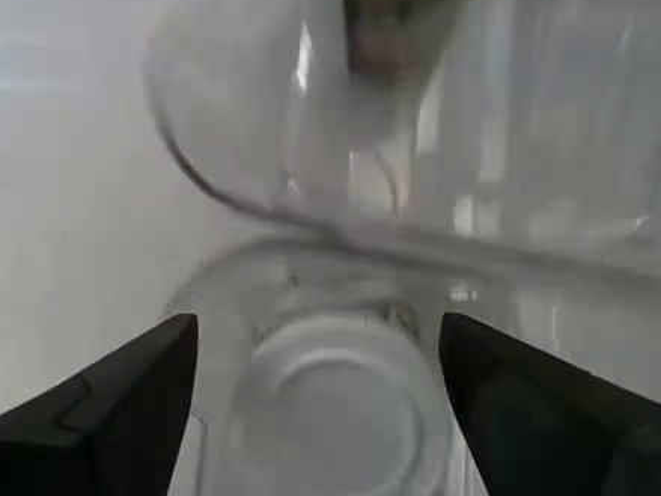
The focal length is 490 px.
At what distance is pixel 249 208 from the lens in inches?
8.13

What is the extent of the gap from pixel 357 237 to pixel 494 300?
6.0 centimetres

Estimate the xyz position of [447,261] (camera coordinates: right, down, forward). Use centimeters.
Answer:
(4.6, 0.6, 20.2)

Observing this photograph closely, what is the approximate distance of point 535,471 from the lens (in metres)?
0.076

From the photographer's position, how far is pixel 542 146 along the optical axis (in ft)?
0.654

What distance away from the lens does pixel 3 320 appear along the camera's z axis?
215mm

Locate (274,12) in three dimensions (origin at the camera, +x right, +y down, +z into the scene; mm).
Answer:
(-24, -99, 205)

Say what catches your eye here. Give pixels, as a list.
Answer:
- white-lidded jar [339,404]

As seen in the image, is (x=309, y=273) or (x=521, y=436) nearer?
(x=521, y=436)

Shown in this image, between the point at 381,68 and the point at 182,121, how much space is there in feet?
0.285

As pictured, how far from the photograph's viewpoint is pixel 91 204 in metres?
0.211

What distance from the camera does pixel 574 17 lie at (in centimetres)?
19.8

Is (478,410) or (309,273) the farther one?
(309,273)

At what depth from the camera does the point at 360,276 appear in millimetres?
203

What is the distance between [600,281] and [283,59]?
154 millimetres

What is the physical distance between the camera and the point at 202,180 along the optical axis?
20.7 cm

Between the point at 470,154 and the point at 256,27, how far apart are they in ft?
0.339
